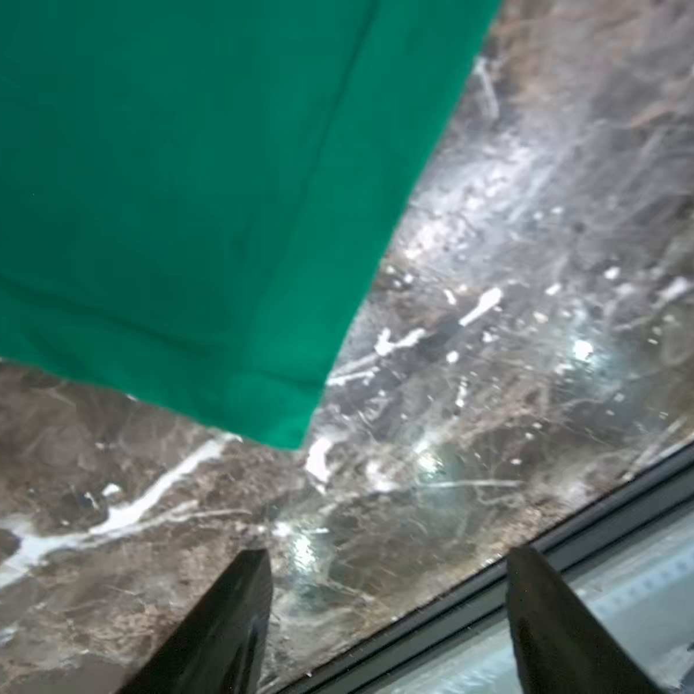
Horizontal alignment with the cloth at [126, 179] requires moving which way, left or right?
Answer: left
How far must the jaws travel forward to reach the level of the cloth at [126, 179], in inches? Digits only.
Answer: 0.9
